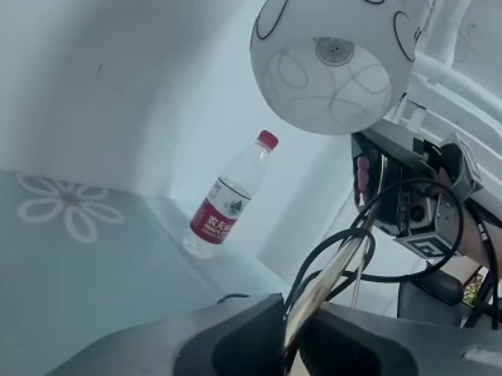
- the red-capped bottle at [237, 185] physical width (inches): 2.3
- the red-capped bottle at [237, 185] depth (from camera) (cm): 27.4
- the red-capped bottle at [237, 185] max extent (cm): 22.5
